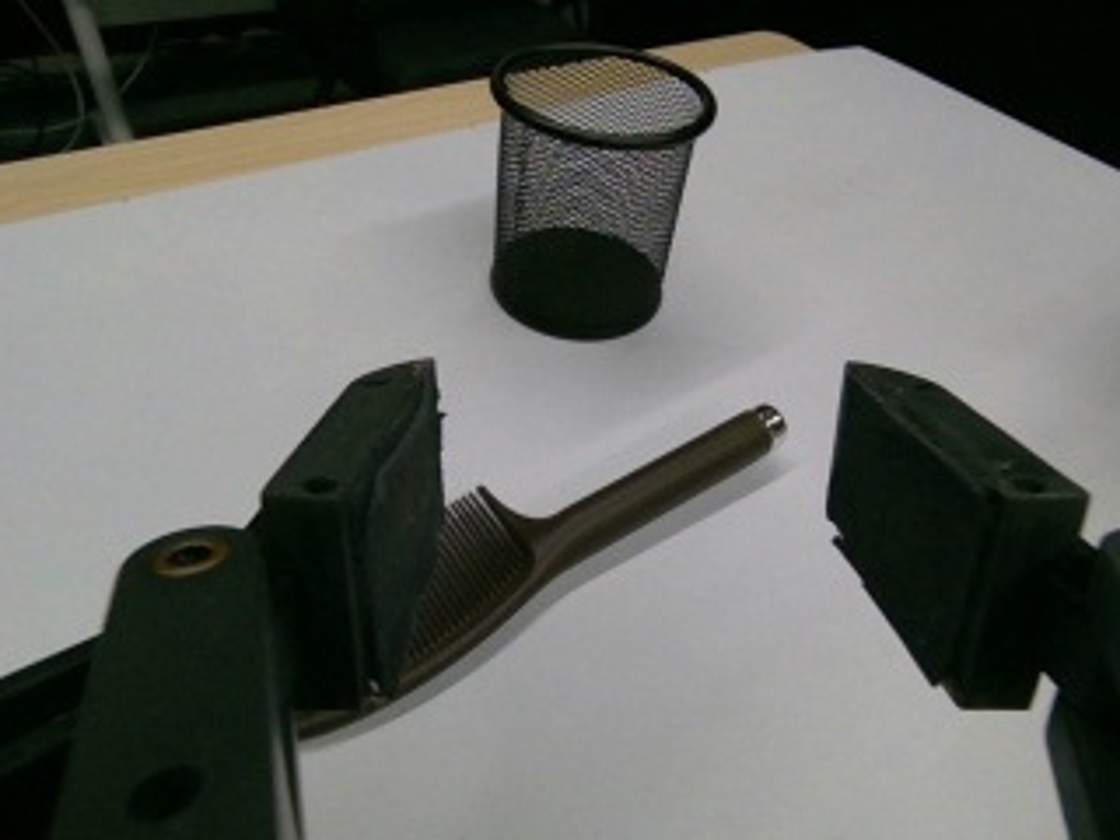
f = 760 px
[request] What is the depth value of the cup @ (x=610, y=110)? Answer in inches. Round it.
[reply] Approx. 13 in
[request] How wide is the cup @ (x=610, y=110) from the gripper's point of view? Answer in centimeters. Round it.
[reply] Approx. 7 cm
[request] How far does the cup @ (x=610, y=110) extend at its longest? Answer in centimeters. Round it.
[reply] Approx. 13 cm
